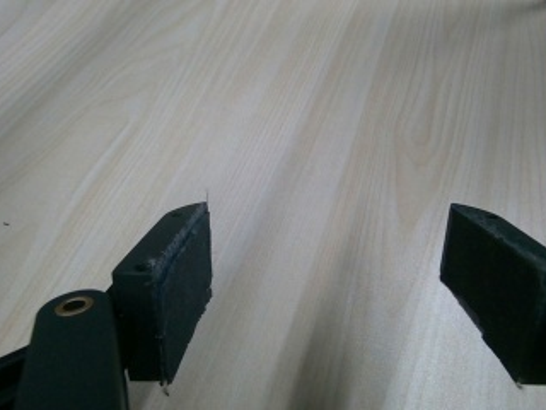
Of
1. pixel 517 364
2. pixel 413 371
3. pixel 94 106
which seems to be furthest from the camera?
pixel 94 106

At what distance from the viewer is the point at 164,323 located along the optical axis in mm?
72

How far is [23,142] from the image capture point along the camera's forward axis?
0.209m

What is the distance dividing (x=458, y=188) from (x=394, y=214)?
0.121ft

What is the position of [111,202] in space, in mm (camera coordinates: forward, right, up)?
(186, -79, 1)

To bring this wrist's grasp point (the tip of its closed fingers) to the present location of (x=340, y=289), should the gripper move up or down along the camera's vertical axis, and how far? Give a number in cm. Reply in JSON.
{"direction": "down", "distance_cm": 2.9}

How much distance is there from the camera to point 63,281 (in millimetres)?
166

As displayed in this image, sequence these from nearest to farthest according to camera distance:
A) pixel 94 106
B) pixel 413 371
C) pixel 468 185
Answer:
1. pixel 413 371
2. pixel 468 185
3. pixel 94 106

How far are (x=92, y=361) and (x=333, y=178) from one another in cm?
14.8

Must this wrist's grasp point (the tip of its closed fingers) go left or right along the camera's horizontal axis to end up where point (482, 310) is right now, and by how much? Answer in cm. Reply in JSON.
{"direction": "right", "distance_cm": 3.2}

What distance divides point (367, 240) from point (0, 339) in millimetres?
158

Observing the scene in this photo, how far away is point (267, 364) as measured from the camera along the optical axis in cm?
14.4

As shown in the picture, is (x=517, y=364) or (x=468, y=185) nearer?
(x=517, y=364)

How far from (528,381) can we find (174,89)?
21.7 cm

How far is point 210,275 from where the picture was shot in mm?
105

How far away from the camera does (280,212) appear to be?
0.179m

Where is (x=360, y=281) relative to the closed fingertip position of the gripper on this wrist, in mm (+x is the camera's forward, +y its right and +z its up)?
(46, 22, -25)

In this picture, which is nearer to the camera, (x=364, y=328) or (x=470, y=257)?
(x=470, y=257)

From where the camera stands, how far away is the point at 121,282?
0.070m

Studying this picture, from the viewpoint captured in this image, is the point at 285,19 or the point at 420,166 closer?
the point at 420,166

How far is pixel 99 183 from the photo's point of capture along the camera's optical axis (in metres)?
0.192

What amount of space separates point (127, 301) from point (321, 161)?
0.457 ft

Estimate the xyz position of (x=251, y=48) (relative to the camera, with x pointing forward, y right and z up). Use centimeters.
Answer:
(24.3, -1.4, 10.2)

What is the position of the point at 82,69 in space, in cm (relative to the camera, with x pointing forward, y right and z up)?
(23.8, -11.9, 8.5)

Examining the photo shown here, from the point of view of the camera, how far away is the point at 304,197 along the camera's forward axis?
0.598ft

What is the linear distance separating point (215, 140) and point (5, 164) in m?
0.110

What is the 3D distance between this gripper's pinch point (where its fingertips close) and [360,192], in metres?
0.076
